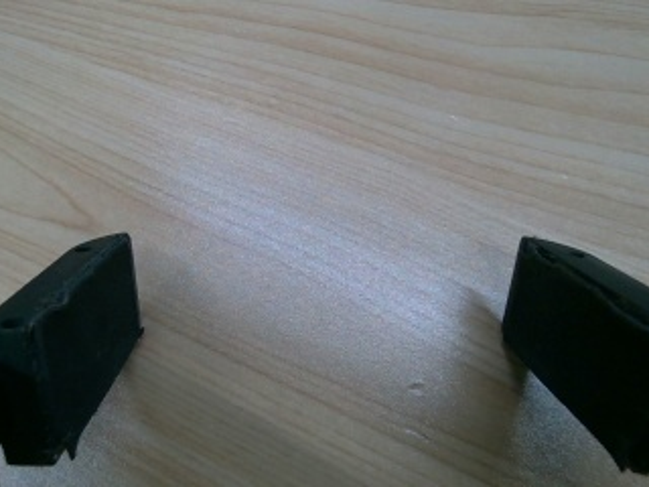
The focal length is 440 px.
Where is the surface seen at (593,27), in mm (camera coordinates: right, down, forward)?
(87, -71, 153)

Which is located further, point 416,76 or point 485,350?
point 416,76

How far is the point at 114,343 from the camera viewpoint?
77 millimetres

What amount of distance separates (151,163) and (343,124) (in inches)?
2.16

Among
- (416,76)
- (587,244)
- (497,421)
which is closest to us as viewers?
(497,421)

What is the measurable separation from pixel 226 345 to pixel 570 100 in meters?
0.122

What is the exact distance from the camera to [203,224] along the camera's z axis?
0.357 feet

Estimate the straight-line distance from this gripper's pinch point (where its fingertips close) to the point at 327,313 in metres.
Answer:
0.014

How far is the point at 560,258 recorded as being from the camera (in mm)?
79

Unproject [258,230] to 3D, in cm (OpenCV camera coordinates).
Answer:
(-1.7, -0.3, 10.9)

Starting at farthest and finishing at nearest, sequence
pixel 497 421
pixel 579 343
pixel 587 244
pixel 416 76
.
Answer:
pixel 416 76 → pixel 587 244 → pixel 497 421 → pixel 579 343

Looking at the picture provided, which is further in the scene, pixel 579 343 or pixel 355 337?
pixel 355 337

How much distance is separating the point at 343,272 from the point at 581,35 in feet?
0.383

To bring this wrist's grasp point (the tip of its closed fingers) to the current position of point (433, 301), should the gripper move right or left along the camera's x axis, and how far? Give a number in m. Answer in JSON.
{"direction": "right", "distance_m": 0.027}

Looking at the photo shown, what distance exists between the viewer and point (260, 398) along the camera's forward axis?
92 millimetres

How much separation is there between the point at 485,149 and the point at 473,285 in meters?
0.042

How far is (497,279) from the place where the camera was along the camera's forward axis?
0.357 ft

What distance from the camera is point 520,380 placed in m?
0.098

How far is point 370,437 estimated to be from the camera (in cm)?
9.1

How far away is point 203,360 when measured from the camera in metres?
0.094

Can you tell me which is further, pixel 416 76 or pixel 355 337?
pixel 416 76

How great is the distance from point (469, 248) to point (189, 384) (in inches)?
2.88

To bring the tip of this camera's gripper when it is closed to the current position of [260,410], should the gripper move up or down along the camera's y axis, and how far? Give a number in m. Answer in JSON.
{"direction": "down", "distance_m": 0.026}

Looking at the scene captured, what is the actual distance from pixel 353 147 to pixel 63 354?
0.290ft

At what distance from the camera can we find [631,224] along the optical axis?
119 mm

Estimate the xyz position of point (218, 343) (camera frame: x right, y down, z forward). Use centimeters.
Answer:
(-2.4, 2.2, 9.6)

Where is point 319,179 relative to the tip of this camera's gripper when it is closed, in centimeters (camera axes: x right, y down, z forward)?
(0.0, -2.6, 0.5)
